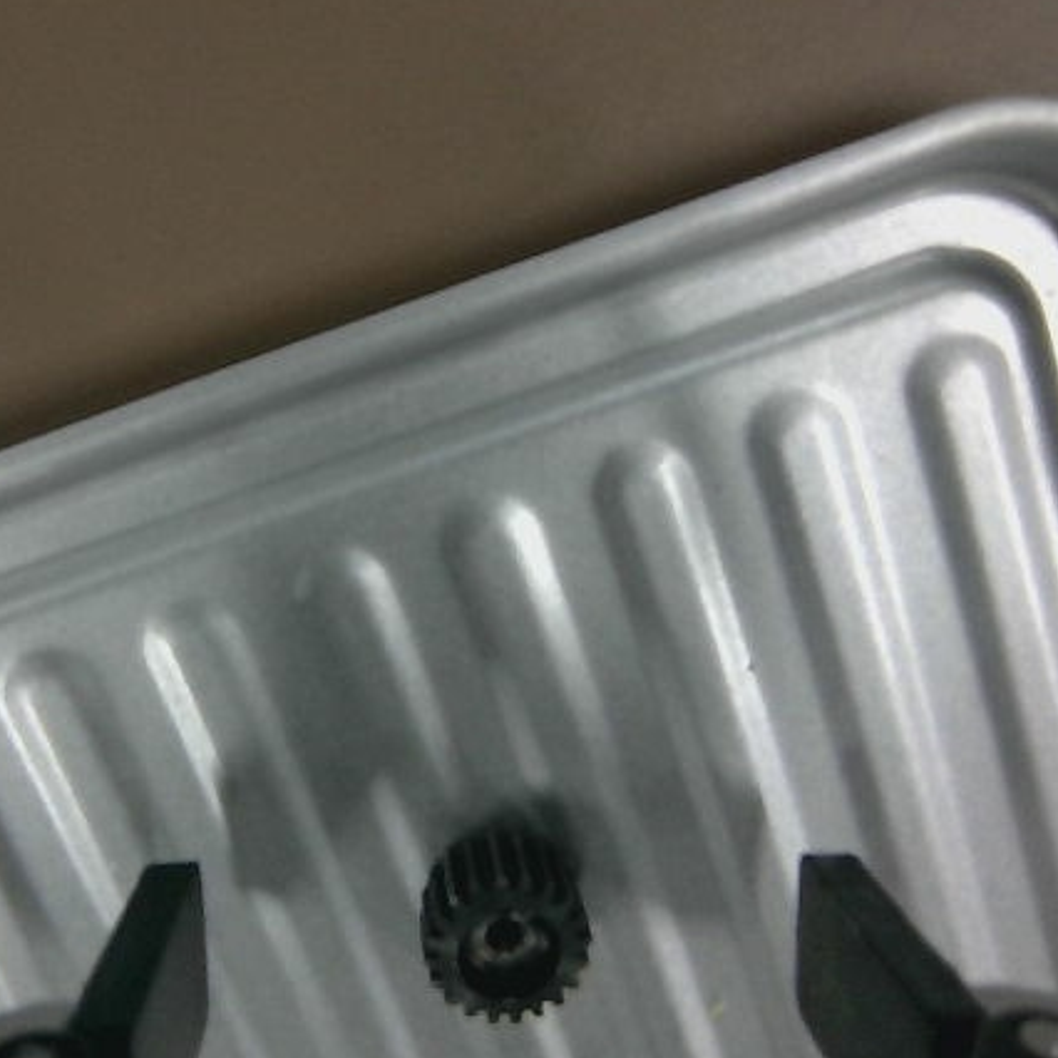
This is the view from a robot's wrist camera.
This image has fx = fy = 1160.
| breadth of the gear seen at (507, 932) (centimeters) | 2.2 |
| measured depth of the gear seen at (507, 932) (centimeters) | 15.5 |
